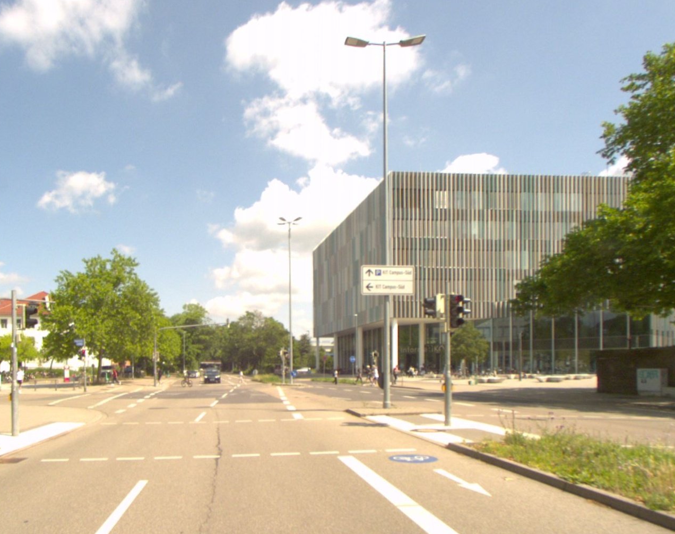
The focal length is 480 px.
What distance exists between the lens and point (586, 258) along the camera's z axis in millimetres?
24149

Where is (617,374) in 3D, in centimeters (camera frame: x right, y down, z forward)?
(1423, 596, 2854)

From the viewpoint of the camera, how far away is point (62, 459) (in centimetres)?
785

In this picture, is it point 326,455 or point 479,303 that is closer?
point 326,455

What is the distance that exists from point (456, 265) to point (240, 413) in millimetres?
59187

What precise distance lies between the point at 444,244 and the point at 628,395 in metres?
46.8

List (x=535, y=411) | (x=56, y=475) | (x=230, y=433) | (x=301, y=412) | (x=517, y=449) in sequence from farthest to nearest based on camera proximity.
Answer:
(x=535, y=411) → (x=301, y=412) → (x=230, y=433) → (x=517, y=449) → (x=56, y=475)

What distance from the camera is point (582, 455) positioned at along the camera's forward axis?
25.8 feet

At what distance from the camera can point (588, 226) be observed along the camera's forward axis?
2775cm

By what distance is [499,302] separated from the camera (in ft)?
239

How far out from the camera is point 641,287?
95.2ft

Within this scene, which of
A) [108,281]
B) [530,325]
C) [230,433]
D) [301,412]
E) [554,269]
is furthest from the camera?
[530,325]

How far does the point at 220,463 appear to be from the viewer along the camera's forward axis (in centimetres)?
795

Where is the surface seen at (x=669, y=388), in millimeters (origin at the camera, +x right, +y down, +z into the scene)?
(14786, 5887, 25334)

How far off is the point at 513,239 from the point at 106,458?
239ft

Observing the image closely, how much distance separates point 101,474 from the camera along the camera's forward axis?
22.1 feet

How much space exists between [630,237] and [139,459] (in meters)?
20.6

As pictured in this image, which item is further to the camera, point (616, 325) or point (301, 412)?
point (616, 325)

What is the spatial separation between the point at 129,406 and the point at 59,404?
4439 millimetres

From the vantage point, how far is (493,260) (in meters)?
74.4

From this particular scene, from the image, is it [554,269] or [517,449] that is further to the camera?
[554,269]

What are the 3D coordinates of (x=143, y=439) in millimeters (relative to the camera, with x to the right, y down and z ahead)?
(-4688, 4074, 10495)

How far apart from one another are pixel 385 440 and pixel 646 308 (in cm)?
2892
